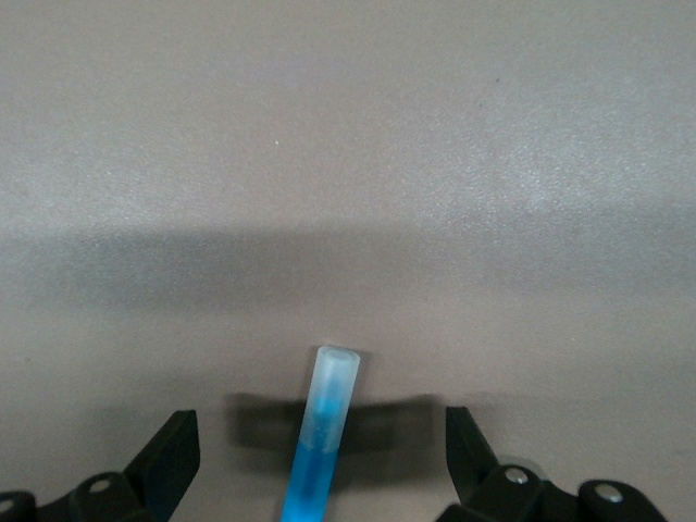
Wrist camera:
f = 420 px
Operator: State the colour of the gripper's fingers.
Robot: The gripper's fingers are black.
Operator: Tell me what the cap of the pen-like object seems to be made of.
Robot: It seems to be made of translucent plastic.
Operator: Estimate depth: the blue marker at pixel x=319, y=446. A rough figure will do.
Robot: Roughly 15cm from the viewpoint.
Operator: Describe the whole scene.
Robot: A gripper's two jaws reach in from the bottom corners over a plain, pale surface with a slight sheen. A slim pen-like object lies between them, running off the bottom edge of the photo. The rest of the surface is mostly empty, with soft shadows and reflections across it.
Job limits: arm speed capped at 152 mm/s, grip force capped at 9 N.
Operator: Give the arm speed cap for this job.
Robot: The arm speed is capped at 152 mm/s.
